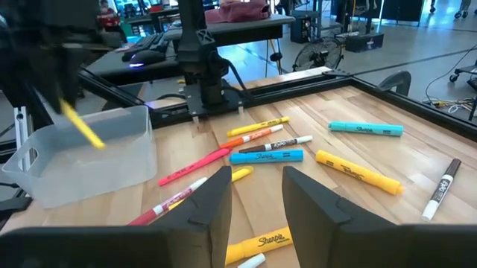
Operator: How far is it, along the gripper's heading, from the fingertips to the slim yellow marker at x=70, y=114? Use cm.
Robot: About 19.0 cm
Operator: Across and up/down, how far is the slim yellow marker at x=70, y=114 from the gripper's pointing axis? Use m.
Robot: 0.216 m left; 0.024 m down
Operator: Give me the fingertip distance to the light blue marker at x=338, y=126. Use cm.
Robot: About 38.7 cm
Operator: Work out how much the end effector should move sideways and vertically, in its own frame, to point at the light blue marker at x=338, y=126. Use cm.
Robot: 18.0 cm right; 8.6 cm down
